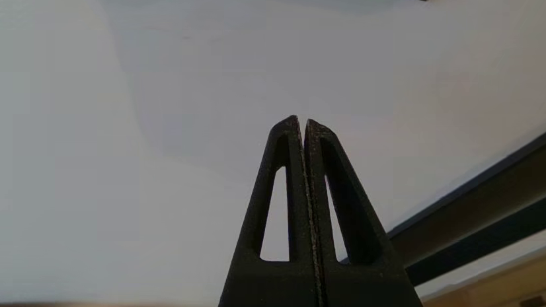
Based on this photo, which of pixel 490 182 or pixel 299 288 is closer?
pixel 299 288

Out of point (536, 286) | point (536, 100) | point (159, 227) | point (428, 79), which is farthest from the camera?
point (536, 286)

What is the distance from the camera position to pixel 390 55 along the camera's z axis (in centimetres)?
26.5

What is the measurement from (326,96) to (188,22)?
0.369ft

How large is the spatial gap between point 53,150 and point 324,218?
0.259 metres

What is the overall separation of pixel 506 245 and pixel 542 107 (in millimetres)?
450

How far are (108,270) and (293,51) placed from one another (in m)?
0.408

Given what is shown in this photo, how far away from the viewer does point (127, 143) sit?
304 mm

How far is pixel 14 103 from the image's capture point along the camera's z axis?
0.814 ft

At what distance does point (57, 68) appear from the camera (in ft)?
0.761

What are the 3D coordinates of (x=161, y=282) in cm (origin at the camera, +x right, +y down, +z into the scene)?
(-15.8, 18.3, 61.0)

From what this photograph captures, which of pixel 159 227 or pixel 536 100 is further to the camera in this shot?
pixel 159 227

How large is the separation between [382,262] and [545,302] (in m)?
1.846

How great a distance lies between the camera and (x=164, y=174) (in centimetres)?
35.0

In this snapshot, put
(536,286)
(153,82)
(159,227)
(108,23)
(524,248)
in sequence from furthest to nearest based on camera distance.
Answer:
(536,286) → (524,248) → (159,227) → (153,82) → (108,23)

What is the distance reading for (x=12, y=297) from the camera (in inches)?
22.15

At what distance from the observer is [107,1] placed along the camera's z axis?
201 mm

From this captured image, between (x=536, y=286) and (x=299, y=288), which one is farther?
(x=536, y=286)

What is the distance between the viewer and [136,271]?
55.3cm

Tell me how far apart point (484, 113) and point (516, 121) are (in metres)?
0.043

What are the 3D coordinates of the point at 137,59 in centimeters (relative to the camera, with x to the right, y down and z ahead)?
(-7.5, -5.2, 23.6)

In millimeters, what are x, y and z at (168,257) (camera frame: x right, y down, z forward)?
(-127, 126, 523)

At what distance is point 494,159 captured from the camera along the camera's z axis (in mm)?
430
